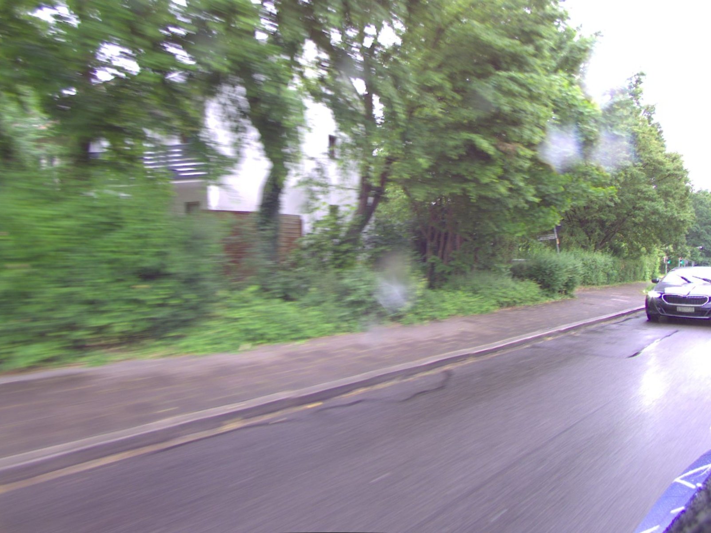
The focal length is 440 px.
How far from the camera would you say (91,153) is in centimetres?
740

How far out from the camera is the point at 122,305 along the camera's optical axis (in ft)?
17.6

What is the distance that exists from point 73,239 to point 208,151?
2.04 meters

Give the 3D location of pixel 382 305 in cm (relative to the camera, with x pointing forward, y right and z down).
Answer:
(894, 54, 76)

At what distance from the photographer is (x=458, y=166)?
9.00m

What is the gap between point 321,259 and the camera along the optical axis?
38.5 ft

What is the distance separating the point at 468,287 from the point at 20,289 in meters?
10.7

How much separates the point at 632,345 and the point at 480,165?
424 centimetres

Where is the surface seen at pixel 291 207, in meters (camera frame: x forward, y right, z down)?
(15.92, -2.33, -2.07)

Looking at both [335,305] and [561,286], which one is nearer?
[335,305]

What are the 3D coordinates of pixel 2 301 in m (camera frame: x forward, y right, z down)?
(4.54, -3.76, 0.36)

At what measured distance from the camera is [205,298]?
298 inches

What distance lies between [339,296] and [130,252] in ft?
14.7

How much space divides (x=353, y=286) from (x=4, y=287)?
219 inches

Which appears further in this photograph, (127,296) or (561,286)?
(561,286)

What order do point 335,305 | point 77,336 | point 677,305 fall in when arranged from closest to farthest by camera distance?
point 77,336 < point 335,305 < point 677,305

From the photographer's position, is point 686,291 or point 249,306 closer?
point 249,306

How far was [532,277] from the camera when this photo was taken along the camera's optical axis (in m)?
16.4

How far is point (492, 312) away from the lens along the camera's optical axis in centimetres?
1168

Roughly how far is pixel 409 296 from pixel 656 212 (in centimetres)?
2364

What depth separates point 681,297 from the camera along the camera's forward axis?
11965mm

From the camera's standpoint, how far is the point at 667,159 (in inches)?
1058

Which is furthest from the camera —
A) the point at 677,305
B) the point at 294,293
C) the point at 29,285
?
the point at 677,305
